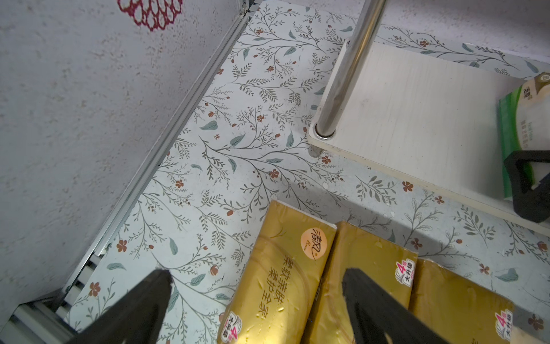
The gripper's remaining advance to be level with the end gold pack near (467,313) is 4.4 cm.
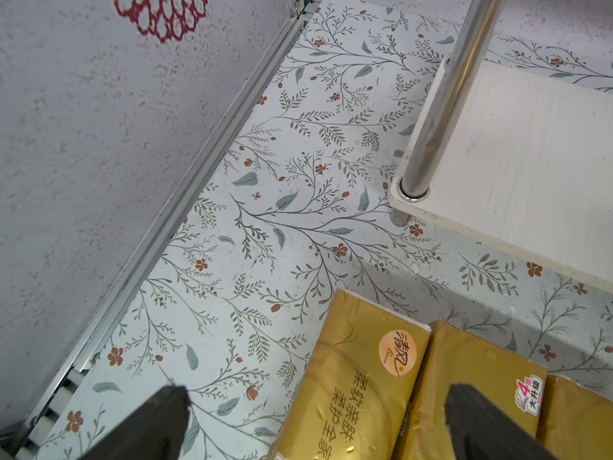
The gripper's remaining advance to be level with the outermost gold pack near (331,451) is 5.2 cm.
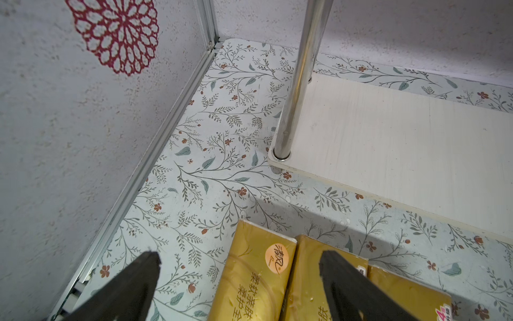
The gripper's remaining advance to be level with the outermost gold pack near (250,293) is 5.8 cm.
